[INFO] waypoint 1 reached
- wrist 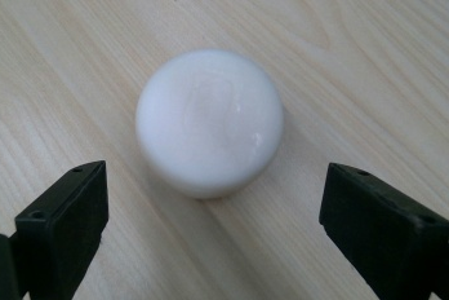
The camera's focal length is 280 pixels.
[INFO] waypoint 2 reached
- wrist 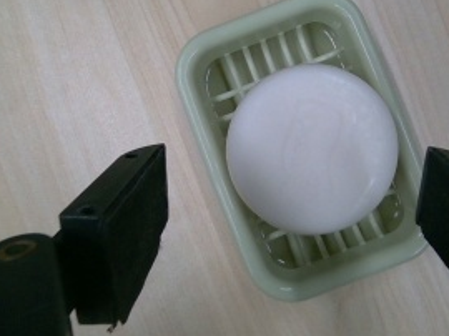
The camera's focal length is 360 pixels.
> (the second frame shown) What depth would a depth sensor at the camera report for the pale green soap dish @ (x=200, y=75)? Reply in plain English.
In camera coordinates, the pale green soap dish @ (x=200, y=75) has a depth of 15.8 centimeters.
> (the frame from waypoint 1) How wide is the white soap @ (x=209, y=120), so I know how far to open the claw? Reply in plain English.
The width of the white soap @ (x=209, y=120) is 6.4 centimeters.
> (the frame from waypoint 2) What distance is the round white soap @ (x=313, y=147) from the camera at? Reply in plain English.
Along the camera's viewing axis, the round white soap @ (x=313, y=147) is 13.2 centimeters out.
